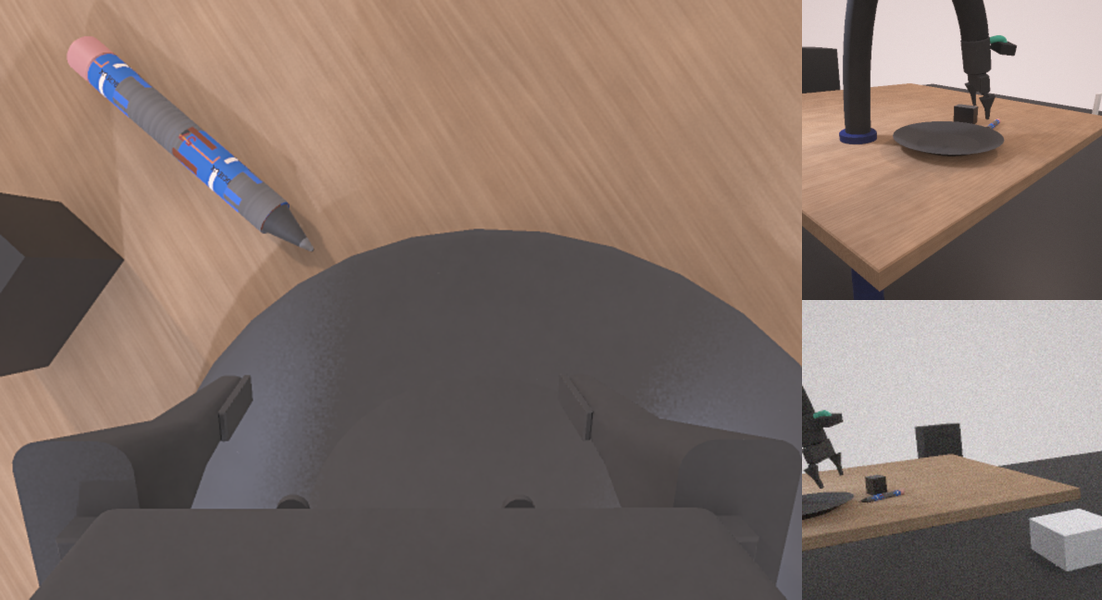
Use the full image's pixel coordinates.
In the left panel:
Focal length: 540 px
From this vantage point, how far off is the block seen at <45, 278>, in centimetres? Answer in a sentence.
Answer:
The block seen at <45, 278> lies at roughly 20.8 centimetres from the camera.
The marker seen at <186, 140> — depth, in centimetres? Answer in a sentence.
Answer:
The marker seen at <186, 140> lies at roughly 21.6 centimetres from the camera.
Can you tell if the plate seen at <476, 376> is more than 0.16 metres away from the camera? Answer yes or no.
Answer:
yes
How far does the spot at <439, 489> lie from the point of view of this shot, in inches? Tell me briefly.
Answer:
The spot at <439, 489> sits 8.6 inches from the camera.
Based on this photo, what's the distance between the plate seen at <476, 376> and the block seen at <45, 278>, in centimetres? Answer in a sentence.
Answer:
The direct distance between the plate seen at <476, 376> and the block seen at <45, 278> works out to 17.2 centimetres.
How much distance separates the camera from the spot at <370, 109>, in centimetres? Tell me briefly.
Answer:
The depth of the spot at <370, 109> is 21.9 centimetres.
